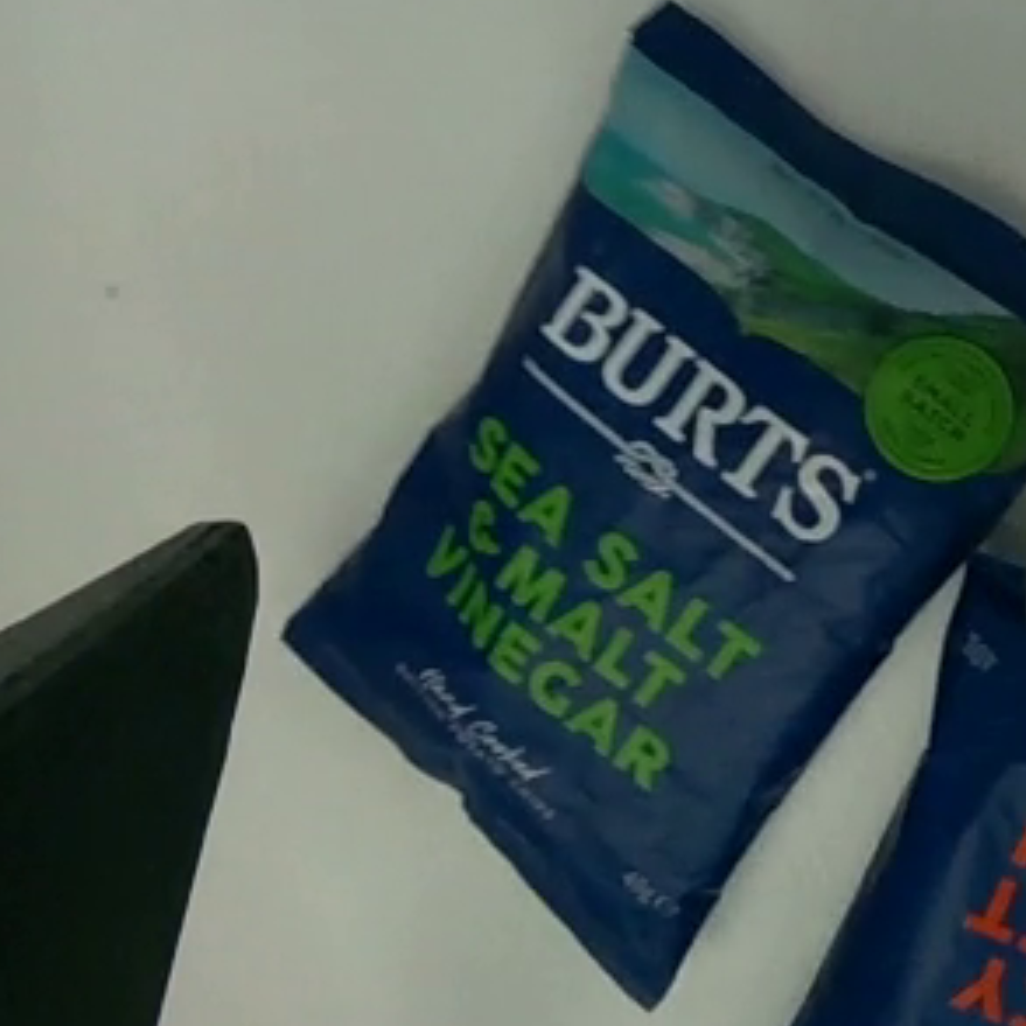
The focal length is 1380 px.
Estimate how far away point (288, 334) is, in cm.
38.8
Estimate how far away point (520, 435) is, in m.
0.318
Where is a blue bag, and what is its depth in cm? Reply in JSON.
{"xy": [782, 372], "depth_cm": 29.4}
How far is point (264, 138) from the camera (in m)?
0.387
